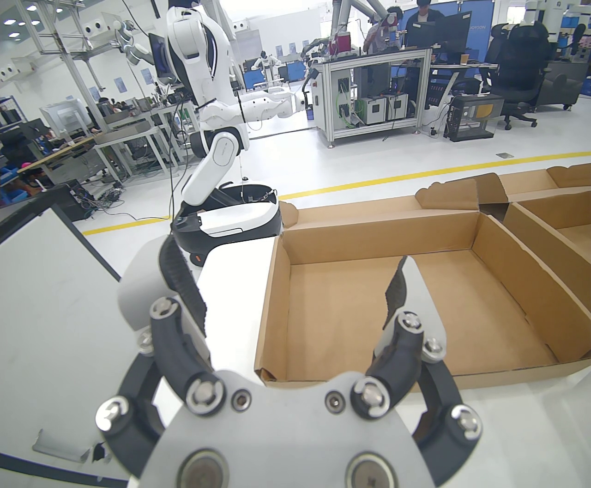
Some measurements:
* **distance from camera to point <503, 82>:** 2.34 meters
* **camera range gap point <336, 16> over point <175, 30>:** 1.74 meters
* **point <98, 304> ↔ point <175, 30> distance:** 1.00 meters
